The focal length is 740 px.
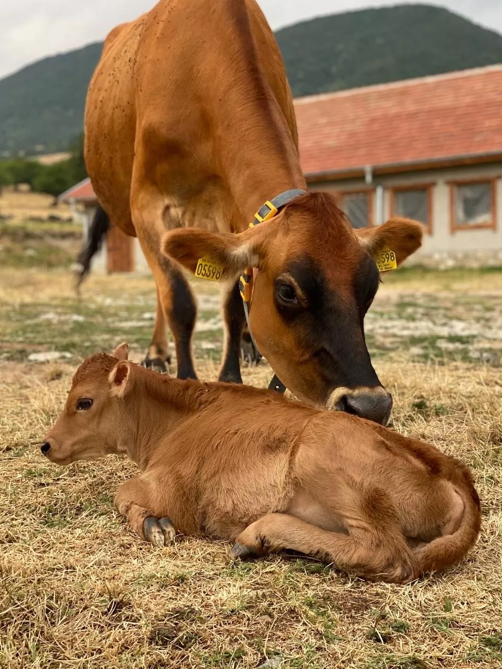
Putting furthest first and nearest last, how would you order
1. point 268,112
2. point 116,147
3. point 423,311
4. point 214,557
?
point 423,311 → point 116,147 → point 268,112 → point 214,557

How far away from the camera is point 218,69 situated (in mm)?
4920

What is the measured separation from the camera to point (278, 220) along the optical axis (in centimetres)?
378

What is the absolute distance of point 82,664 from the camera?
216cm

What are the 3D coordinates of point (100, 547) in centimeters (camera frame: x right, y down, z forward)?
(-62, 88, 303)

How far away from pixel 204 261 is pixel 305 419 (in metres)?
1.14

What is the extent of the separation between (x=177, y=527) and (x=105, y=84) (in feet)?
16.4

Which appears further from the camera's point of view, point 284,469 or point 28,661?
point 284,469

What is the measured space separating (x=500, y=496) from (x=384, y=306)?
9.42 metres

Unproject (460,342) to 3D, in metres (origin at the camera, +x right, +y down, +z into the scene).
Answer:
(2.29, 0.09, 8.02)

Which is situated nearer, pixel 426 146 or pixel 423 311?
pixel 423 311

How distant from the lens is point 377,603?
258 cm

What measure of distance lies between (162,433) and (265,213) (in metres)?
1.33

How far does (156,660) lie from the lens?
220cm

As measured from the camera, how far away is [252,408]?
3.46 meters

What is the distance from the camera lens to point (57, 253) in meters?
30.7

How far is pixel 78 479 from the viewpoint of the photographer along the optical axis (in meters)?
3.84

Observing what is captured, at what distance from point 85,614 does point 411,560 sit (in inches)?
47.0

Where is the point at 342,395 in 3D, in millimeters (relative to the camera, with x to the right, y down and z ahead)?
(405, 269, 3264)

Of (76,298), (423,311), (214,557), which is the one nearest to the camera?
(214,557)

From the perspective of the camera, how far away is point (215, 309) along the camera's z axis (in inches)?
515

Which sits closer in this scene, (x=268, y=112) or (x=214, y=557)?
(x=214, y=557)

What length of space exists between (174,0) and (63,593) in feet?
15.5
